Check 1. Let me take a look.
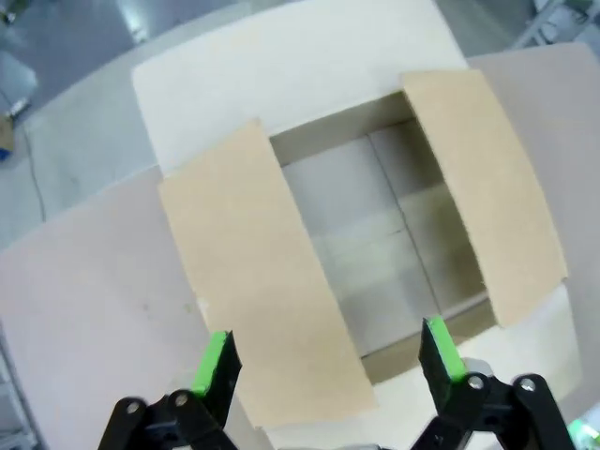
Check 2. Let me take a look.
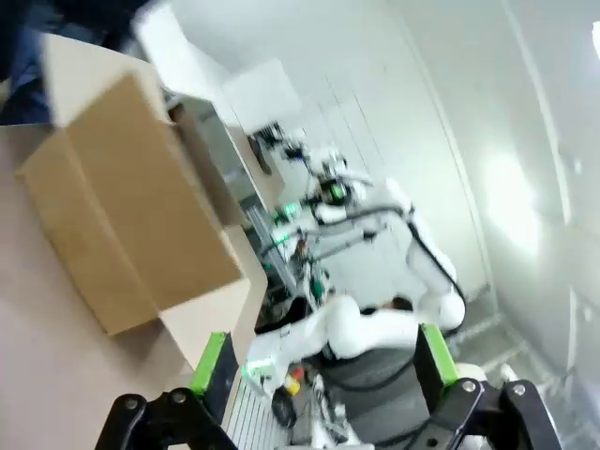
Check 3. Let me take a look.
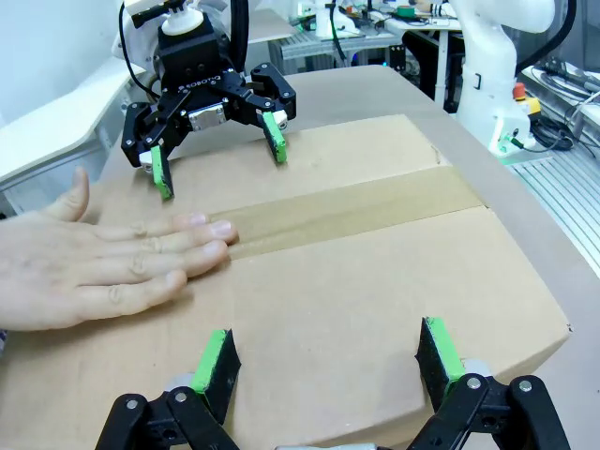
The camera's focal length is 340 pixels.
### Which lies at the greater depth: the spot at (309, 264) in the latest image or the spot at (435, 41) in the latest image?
the spot at (435, 41) in the latest image

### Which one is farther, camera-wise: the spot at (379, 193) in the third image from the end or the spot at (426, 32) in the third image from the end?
the spot at (379, 193) in the third image from the end

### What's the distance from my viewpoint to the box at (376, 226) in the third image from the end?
about 39.1 cm

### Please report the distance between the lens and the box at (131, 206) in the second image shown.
about 32.8 cm

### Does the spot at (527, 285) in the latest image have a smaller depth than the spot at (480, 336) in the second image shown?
yes

